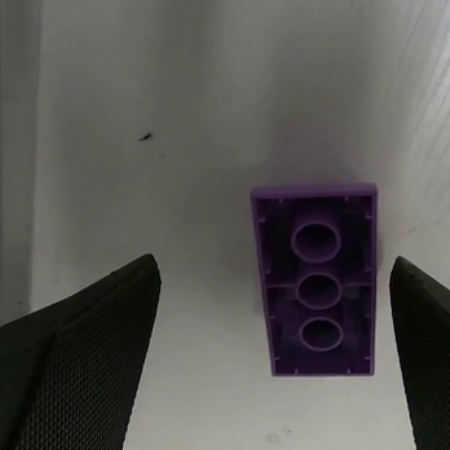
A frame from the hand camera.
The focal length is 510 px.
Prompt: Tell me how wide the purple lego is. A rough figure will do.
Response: About 3 cm

